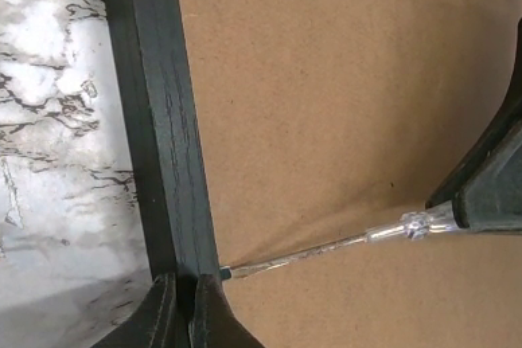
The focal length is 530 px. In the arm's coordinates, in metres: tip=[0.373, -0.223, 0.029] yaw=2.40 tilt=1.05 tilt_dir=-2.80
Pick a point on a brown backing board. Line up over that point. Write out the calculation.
Brown backing board: pixel (350, 19)
Going straight down, the gripper lands at: (163, 282)
Gap right in the image ≈ 0.075 m
Gap up in the image ≈ 0.093 m
Image right, in the arm's axes = (cos(yaw), sin(yaw)) = (cos(2.40), sin(2.40)) = (-0.737, 0.675)
Image up, in the arm's axes = (-sin(yaw), cos(yaw)) = (-0.675, -0.737)
Move = gap right × image right + gap up × image up = 0.075 × (-0.737, 0.675) + 0.093 × (-0.675, -0.737) = (-0.118, -0.018) m
Goal = tip + move = (0.373, -0.223) + (-0.118, -0.018) = (0.255, -0.241) m
Distance to move = √((-0.118)² + (-0.018)²) = 0.119 m
Lined up to begin with (within 0.02 m)? 0.119 ≥ 0.02, so no
